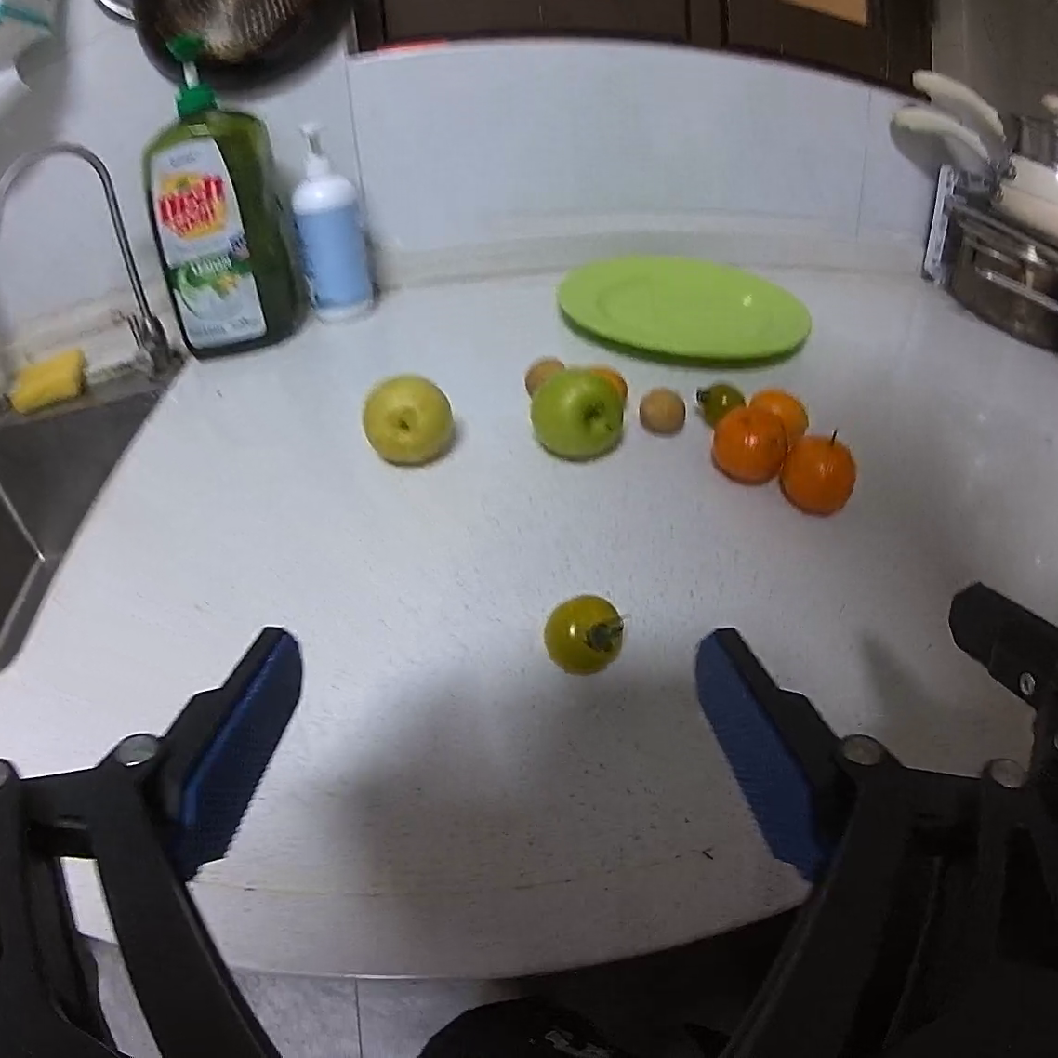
**Question:** Rotate this image 180 degrees: would the dish soap bottle at pixel (218, 216) then appear higher than the green apple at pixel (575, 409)?
**Answer:** No.

**Question:** To push the dish soap bottle at pixel (218, 216) toward the green apple, which side of the dish soap bottle at pixel (218, 216) does my hand go on, right or left, from the camera's view?
**Answer:** Left.

**Question:** Sliding the dish soap bottle at pixel (218, 216) away from the green apple? Push it right or left, as the camera sees it?
**Answer:** Left.

**Question:** To drag a selection box from the center of the dish soap bottle at pixel (218, 216) to the center of the green apple in top-origin pixel coordinates, would the y displacement be negative or positive?
**Answer:** Positive.

